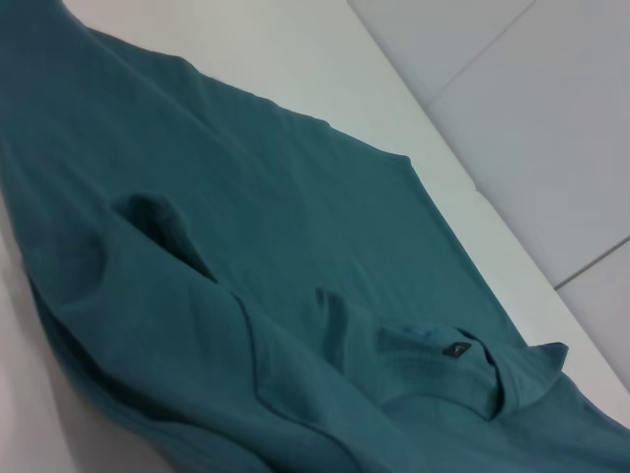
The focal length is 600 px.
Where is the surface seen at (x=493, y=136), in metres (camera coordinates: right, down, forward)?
(0.287, -0.161, 0.981)

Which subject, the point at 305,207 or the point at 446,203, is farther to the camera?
the point at 446,203

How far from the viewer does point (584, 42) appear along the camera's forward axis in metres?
0.90

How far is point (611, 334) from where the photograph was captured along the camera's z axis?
0.85 m

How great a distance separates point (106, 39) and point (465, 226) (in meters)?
0.51

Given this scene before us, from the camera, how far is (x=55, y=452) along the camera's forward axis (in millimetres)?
209

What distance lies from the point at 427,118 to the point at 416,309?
0.62 m

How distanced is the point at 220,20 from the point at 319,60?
0.20 meters

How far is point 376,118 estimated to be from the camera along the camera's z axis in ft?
2.64

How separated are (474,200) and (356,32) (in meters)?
0.39

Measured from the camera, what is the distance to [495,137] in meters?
0.98

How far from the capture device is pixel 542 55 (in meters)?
0.94

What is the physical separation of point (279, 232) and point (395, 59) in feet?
2.59

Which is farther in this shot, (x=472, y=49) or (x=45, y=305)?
(x=472, y=49)

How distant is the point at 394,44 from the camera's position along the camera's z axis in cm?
111.4

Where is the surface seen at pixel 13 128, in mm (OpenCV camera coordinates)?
(-148, -53, 298)

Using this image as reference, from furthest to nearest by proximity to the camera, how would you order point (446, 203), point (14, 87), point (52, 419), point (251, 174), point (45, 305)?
1. point (446, 203)
2. point (251, 174)
3. point (14, 87)
4. point (45, 305)
5. point (52, 419)

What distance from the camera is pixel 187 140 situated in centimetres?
39.8

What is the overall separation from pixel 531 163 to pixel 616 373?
12.91 inches

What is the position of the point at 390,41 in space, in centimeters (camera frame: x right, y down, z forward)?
(13.9, -36.0, 112.1)

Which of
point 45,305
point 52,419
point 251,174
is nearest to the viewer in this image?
point 52,419

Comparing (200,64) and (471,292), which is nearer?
(200,64)

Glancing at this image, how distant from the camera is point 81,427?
0.735 ft
